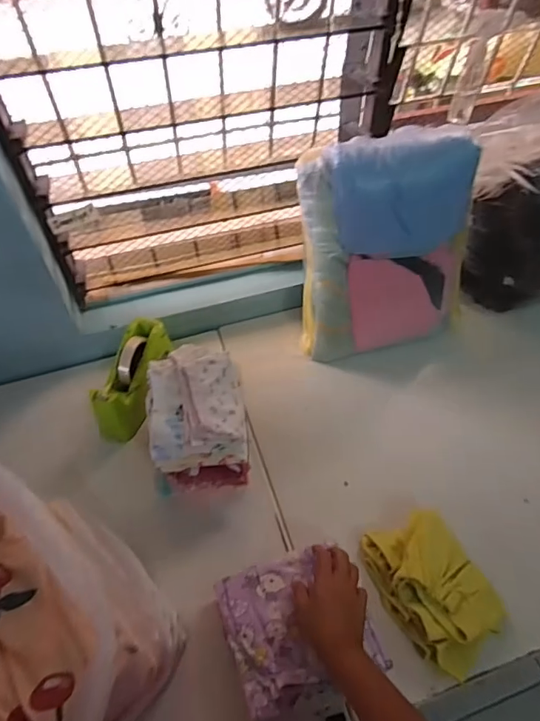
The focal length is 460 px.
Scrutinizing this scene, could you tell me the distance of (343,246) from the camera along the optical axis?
732 mm

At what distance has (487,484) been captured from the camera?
76.4cm

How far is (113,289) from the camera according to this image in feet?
3.04

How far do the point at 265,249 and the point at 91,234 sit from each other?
0.36 m

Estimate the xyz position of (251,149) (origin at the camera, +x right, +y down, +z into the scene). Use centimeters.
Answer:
(-3.6, -40.7, 88.7)

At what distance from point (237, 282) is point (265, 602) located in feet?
2.03

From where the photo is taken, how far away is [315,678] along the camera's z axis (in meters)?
0.54

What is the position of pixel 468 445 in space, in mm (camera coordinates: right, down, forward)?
(347, 148, 805)

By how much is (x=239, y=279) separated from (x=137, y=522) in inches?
20.42

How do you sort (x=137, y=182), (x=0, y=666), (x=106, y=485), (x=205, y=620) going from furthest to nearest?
(x=137, y=182) → (x=106, y=485) → (x=205, y=620) → (x=0, y=666)

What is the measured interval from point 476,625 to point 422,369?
440 mm

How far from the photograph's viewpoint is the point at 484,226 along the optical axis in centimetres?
90.0

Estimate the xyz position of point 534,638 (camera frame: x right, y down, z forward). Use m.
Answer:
(0.348, 0.366, 0.607)

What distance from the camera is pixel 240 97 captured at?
0.80 meters

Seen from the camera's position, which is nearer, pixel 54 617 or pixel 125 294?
pixel 54 617

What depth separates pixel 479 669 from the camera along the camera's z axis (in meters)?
0.57

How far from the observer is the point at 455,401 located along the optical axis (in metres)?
0.84

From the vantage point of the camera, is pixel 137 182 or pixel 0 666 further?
pixel 137 182

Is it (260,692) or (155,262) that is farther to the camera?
(155,262)

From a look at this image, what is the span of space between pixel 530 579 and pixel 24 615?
0.66m

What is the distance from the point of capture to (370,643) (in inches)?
22.55

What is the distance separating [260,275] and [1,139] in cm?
51.7

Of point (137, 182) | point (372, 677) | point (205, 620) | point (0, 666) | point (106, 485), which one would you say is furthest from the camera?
point (137, 182)
